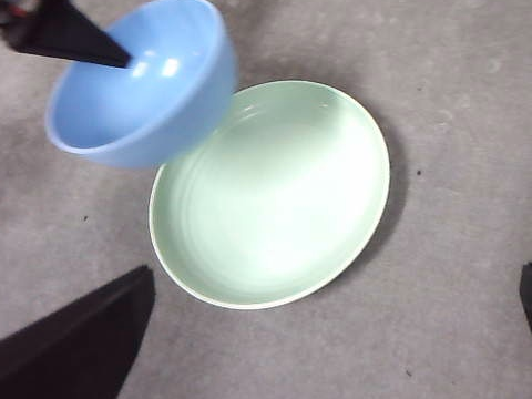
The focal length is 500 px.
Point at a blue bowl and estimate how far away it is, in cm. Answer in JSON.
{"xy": [132, 116], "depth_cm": 38.8}
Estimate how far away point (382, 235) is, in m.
0.380
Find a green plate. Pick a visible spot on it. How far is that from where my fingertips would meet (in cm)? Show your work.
Where the fingertips would meet: pixel (340, 280), depth ≈ 12.3 cm
Green plate: pixel (273, 205), depth ≈ 40.8 cm
Ahead = object depth - fingertip depth = 40.8 - 12.3 = 28.5 cm
Right of the fingertips ≈ -5.3 cm
Down from the fingertips ≈ 0.7 cm
Straight-line distance = √(ahead² + right² + down²) = √(28.5² + (-5.3)² + 0.7²) = 29.0 cm
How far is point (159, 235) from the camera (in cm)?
39.6
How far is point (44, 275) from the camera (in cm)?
43.3
